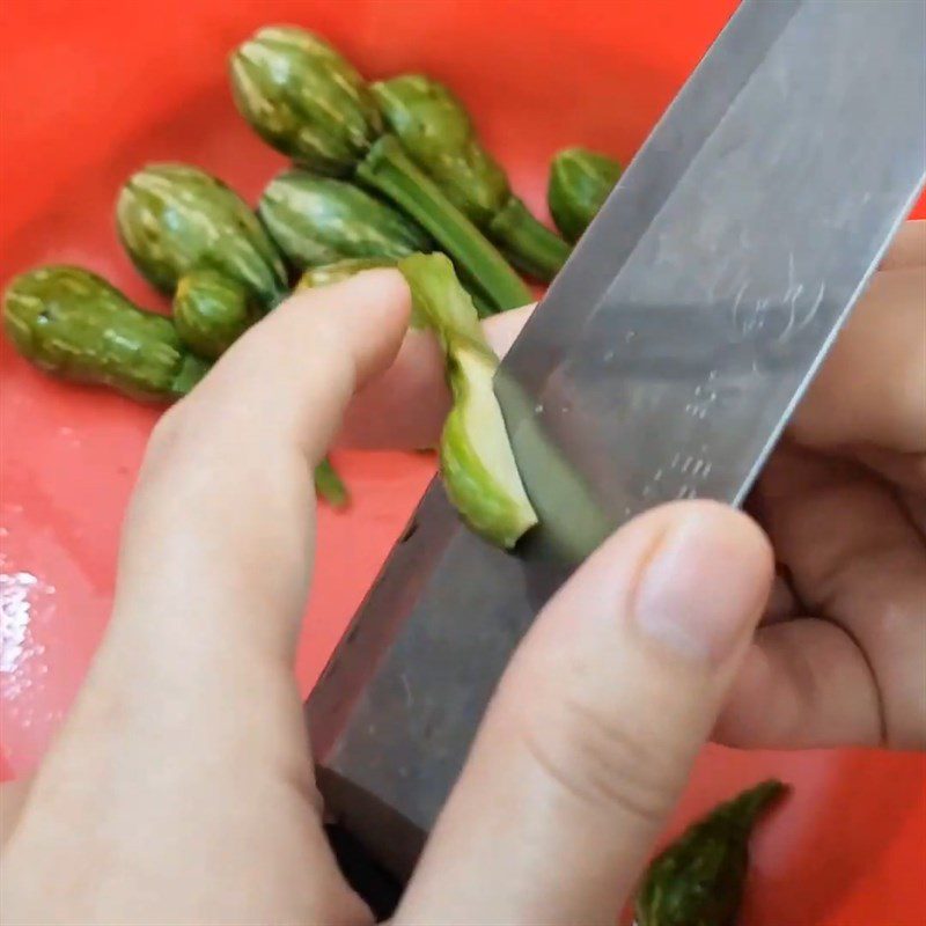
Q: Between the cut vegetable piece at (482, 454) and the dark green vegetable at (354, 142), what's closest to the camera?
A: cut vegetable piece
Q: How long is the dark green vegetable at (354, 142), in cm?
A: 5
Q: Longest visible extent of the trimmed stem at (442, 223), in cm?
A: 3
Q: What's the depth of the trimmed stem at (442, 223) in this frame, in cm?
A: 26
